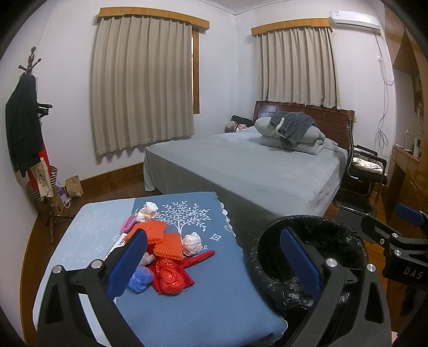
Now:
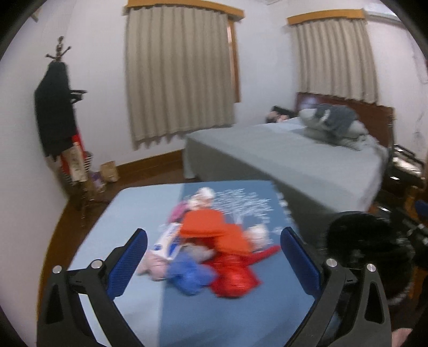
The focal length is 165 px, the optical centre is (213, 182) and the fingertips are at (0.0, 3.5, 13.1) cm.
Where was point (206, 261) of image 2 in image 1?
[149, 265]
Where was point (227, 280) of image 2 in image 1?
[163, 279]
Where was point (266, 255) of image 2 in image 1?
[200, 259]
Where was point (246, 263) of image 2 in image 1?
[182, 265]
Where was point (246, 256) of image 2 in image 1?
[178, 259]
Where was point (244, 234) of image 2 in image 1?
[182, 241]
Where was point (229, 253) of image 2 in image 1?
[164, 257]
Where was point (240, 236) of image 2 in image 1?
[176, 243]
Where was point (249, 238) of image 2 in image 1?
[186, 244]
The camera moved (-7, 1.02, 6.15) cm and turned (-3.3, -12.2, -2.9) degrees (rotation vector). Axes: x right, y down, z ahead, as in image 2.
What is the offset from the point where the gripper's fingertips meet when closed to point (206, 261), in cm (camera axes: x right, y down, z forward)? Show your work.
In image 1: (149, 265)
Lens distortion: too large to triangulate
Estimated depth ≈ 28.3 cm
Right of the camera ≈ -1.4 cm
Down from the camera ≈ 15.1 cm
Offset = (right, down, depth) - fingertips = (-1.4, 15.1, 28.3) - (0.0, 3.5, 13.1) = (-1.4, 11.6, 15.2) cm
Between the fingers? no
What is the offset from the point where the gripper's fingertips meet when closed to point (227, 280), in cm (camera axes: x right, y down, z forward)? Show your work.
In image 1: (163, 279)
Lens distortion: too large to triangulate
Estimated depth ≈ 23.0 cm
Right of the camera ≈ 2.1 cm
Down from the camera ≈ 15.9 cm
Offset = (right, down, depth) - fingertips = (2.1, 15.9, 23.0) - (0.0, 3.5, 13.1) = (2.1, 12.4, 9.9) cm
Between the fingers? no
